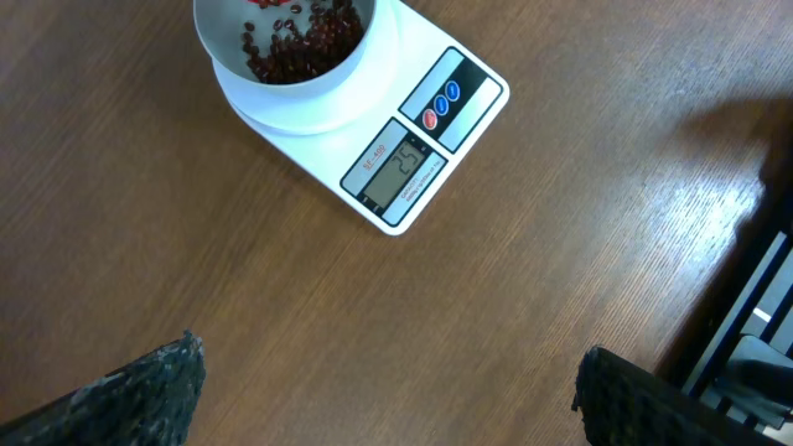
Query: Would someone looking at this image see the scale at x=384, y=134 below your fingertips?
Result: no
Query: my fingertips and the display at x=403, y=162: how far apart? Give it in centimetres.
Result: 23.1 centimetres
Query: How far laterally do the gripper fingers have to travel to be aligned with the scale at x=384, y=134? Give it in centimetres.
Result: 0.9 centimetres left
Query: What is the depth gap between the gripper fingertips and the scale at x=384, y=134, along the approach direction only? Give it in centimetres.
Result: 23.9 centimetres
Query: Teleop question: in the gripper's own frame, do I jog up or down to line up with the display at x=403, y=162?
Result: down
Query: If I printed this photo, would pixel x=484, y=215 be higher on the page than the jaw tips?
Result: yes
